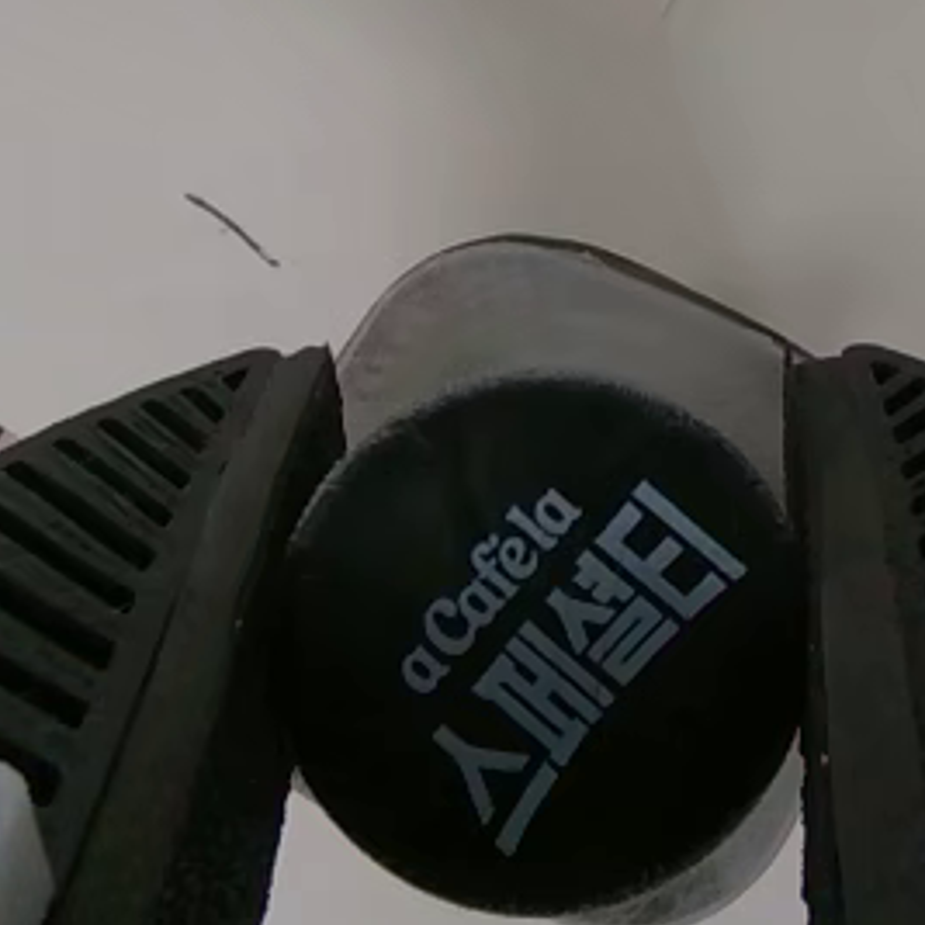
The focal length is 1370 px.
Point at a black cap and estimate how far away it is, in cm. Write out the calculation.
Location: (549, 618)
Edge pixels: (543, 379), (543, 912)
Span in the image = 912 - 379 = 533 px
Real span ≈ 3.7 cm
Depth = focal length × real span / span in the image = 1370 × 3.7 / 533 = 9.5 cm
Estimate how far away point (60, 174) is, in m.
0.260
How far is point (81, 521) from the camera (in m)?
0.094
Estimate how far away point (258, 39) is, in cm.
26.3
